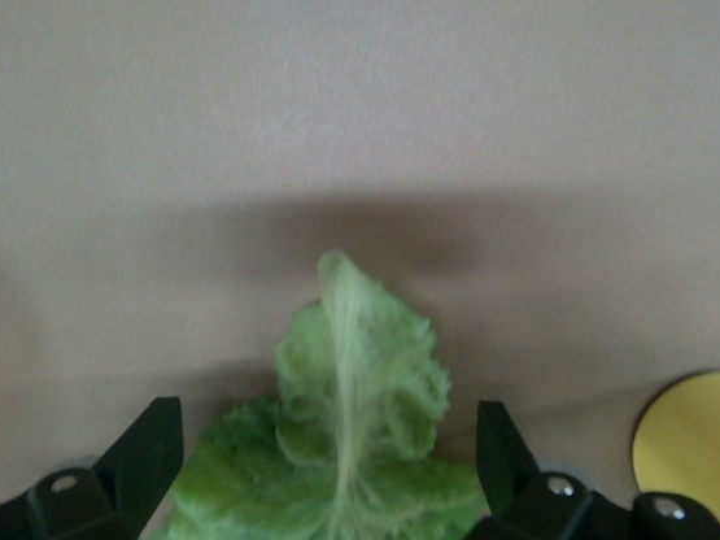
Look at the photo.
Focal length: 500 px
Suppose the yellow round cap at (708,438) were carried across to the other side of the gripper. Would the gripper then be to the left of it, as the camera sees it?
(A) no (B) yes
A
To pass between the yellow round cap at (708,438) and the lettuce leaf at (345,443) without going around either, which side of the lettuce leaf at (345,443) should the fingers skim past, right or left?
(A) left (B) right
B
